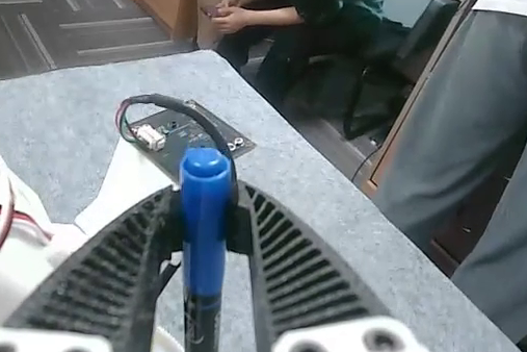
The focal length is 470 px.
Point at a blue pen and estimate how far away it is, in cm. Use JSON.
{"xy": [204, 166], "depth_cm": 12.1}
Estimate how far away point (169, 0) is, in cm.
184.1
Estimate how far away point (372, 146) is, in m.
1.65
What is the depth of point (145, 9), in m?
2.03
